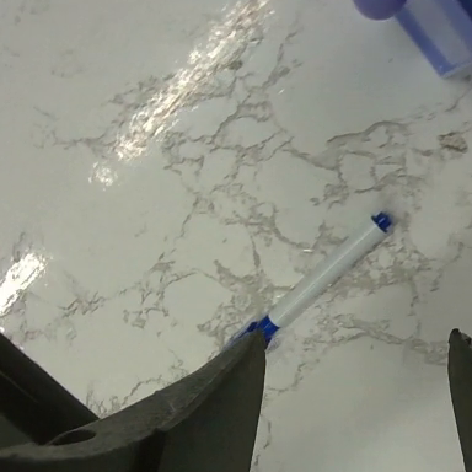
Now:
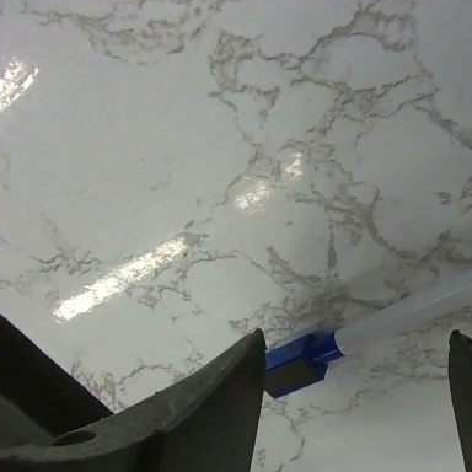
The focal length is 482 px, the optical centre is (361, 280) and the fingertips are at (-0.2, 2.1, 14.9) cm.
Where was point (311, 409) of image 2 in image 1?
[269, 391]
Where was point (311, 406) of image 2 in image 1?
[268, 388]
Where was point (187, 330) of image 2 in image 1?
[169, 341]
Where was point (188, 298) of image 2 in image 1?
[167, 313]
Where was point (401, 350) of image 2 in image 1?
[319, 321]
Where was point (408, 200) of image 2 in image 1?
[294, 208]
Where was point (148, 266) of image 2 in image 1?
[137, 294]
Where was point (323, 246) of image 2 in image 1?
[249, 251]
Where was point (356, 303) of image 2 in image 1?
[281, 290]
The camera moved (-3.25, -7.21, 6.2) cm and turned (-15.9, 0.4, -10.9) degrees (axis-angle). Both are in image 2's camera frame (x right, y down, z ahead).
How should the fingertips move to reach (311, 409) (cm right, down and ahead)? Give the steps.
In image 1: (269, 391)
Lens distortion: small
Without the rotation = (269, 391) rotated by (15.9, -0.4, 10.9) degrees = (261, 237)
Parallax in y = 237 - 409 = -172 px
Pixels from centre = 237 - 280 = -43 px
Depth = (focal length * move down - pixels from centre * move ahead) / parallax = (482 * (-7.21) - (-43) * 6.2) / (-172) = (-3475.22 - (-266.6)) / (-172) = -3208.62 / (-172) = 18.7 cm
Right of the camera = (x - centre x) * depth / focal length = (311 - 361) * 18.7 / 482 = -1.9 cm
Down from the camera = (y - centre y) * depth / focal length = (409 - 280) * 18.7 / 482 = 5.0 cm
Offset = (right, down, depth) - fingertips = (-1.9, 5.0, 18.7) - (-0.2, 2.1, 14.9) = (-1.7, 2.9, 3.8) cm
Would closing now pinch that exact spot? no
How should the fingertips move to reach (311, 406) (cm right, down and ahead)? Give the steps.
In image 1: (268, 388)
Lens distortion: small
Without the rotation = (268, 388) rotated by (15.9, -0.4, 10.9) degrees = (260, 234)
Parallax in y = 234 - 406 = -172 px
Pixels from centre = 234 - 280 = -46 px
Depth = (focal length * move down - pixels from centre * move ahead) / parallax = (482 * (-7.21) - (-46) * 6.2) / (-172) = (-3475.22 - (-285.2)) / (-172) = -3190.02 / (-172) = 18.5 cm
Right of the camera = (x - centre x) * depth / focal length = (311 - 361) * 18.5 / 482 = -1.9 cm
Down from the camera = (y - centre y) * depth / focal length = (406 - 280) * 18.5 / 482 = 4.8 cm
Offset = (right, down, depth) - fingertips = (-1.9, 4.8, 18.5) - (-0.2, 2.1, 14.9) = (-1.7, 2.7, 3.6) cm
Would closing now pinch that exact spot? no
